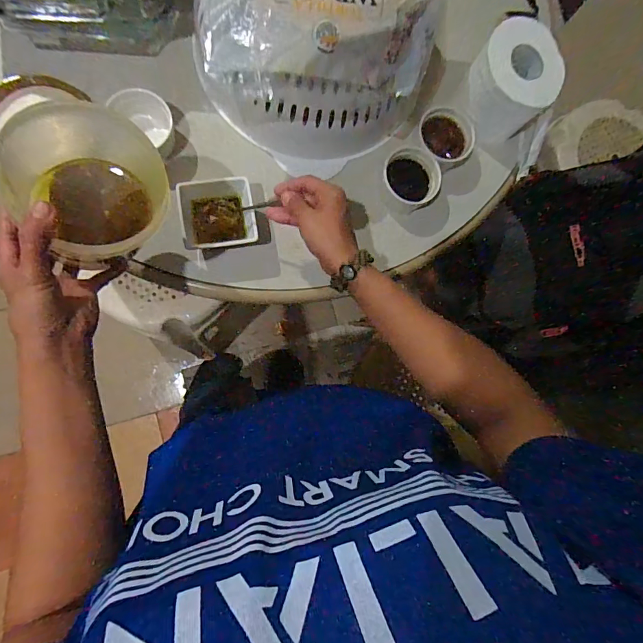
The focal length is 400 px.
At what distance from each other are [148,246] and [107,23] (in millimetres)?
246

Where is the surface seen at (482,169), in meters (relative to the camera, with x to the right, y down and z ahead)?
(0.231, -0.219, 0.581)

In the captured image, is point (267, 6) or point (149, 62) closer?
point (267, 6)

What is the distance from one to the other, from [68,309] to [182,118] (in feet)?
1.077

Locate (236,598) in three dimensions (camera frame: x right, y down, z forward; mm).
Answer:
(-37, 119, 174)

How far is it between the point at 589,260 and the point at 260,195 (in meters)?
0.449

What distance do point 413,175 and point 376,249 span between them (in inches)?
4.21

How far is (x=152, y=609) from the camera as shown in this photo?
0.581 ft

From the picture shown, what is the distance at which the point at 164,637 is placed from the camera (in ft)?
0.543

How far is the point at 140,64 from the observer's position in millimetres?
523

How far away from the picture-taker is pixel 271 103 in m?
0.468

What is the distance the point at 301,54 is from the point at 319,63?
20mm

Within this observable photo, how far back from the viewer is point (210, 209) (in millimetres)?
488

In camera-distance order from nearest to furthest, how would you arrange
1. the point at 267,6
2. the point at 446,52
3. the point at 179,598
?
the point at 179,598 < the point at 267,6 < the point at 446,52

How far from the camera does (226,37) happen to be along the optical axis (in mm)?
396

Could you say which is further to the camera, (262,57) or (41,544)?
(262,57)

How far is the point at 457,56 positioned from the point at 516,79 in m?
0.147

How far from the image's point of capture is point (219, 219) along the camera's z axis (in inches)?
19.35

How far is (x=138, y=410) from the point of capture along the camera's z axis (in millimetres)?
1176

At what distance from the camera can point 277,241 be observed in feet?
1.749

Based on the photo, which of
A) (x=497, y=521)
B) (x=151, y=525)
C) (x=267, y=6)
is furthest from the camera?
(x=267, y=6)

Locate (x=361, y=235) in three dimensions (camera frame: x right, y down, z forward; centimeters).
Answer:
(5.5, -11.8, 55.6)

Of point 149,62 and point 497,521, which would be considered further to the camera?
point 149,62
